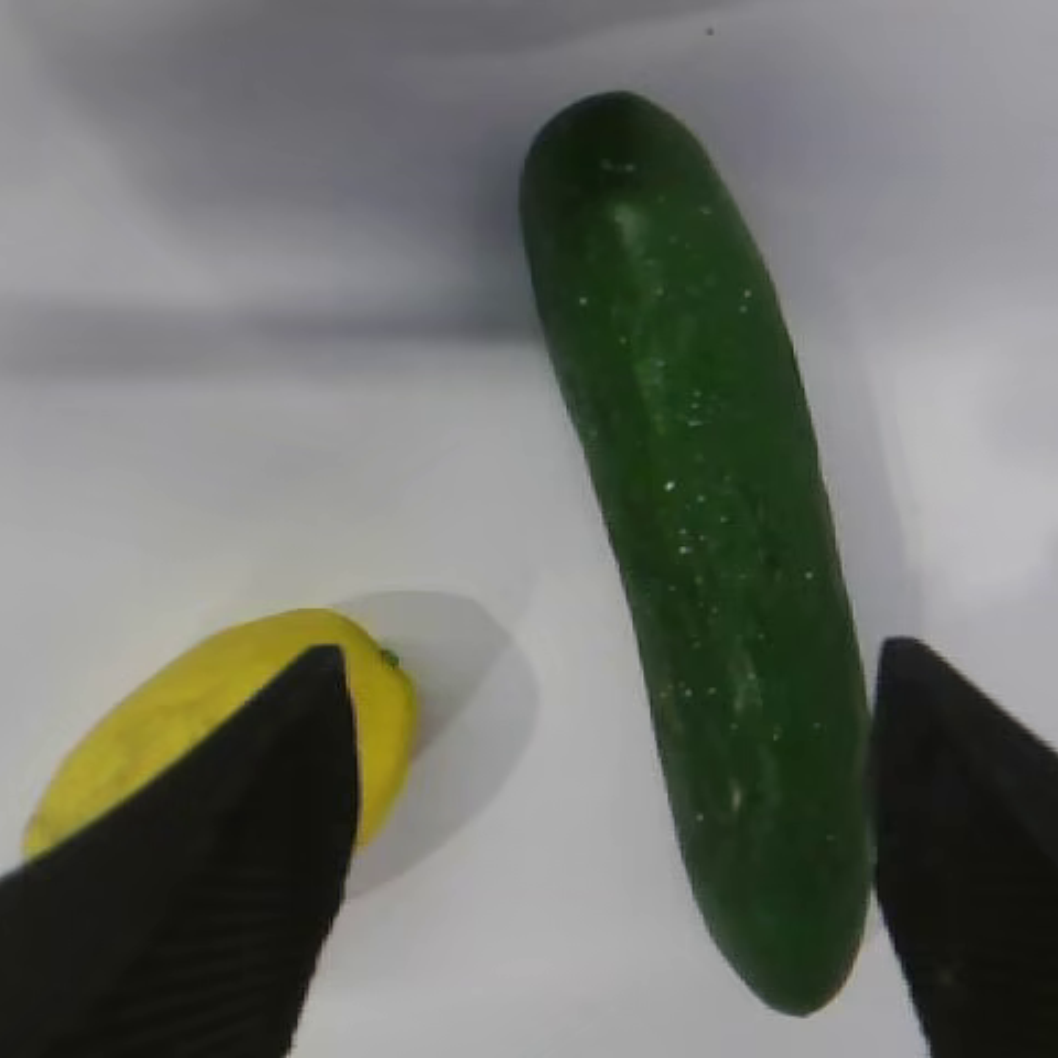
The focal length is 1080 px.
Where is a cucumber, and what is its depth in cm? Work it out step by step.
Pixel: (655, 298)
Edge pixels: (603, 95), (839, 985)
Span in pixels = √((839 − 603)² + (985 − 95)²) = 921 px
Physical span ≈ 16.7 cm
Depth = focal length × physical span / span in pixels = 1080 × 16.7 / 921 = 19.6 cm
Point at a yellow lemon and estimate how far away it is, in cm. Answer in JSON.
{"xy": [206, 684], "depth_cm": 16.8}
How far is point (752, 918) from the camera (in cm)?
19.6
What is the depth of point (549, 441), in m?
0.220
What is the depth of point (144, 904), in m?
0.071
